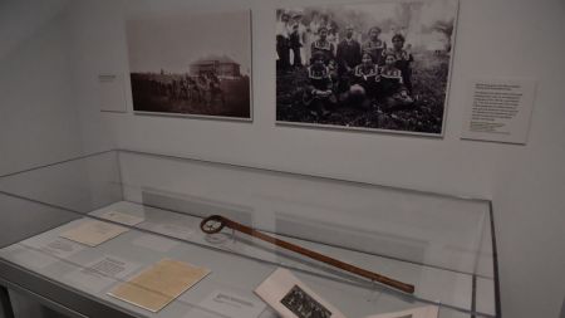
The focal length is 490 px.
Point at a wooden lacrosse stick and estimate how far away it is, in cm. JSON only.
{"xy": [222, 223], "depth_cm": 186.4}
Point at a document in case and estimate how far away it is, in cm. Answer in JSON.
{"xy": [160, 284], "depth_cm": 158.7}
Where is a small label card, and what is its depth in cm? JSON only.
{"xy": [102, 273], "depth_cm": 165.8}
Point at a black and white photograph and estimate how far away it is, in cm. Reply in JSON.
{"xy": [191, 64], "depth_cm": 204.2}
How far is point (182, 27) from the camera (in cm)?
201.5
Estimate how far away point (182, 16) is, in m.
2.004
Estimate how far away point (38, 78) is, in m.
2.188
